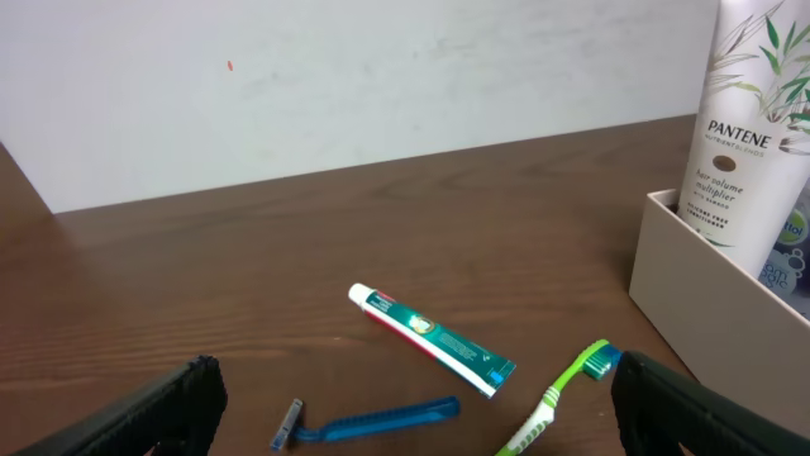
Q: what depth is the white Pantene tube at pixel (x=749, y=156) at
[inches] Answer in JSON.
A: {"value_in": 8.2}
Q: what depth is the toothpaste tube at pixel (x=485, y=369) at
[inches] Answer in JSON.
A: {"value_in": 10.8}
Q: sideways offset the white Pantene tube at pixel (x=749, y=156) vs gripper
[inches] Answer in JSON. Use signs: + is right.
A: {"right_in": 6.9}
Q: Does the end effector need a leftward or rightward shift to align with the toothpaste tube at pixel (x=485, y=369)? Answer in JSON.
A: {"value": "right"}
